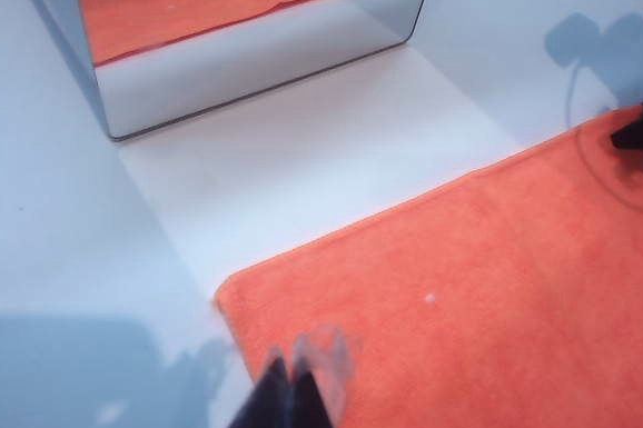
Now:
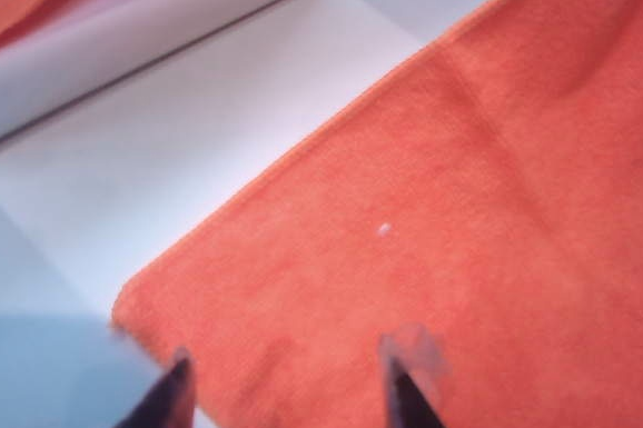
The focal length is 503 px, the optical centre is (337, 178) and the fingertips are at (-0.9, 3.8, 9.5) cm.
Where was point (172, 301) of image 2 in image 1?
[259, 300]
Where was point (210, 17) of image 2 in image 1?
[307, 63]
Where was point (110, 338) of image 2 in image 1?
[209, 313]
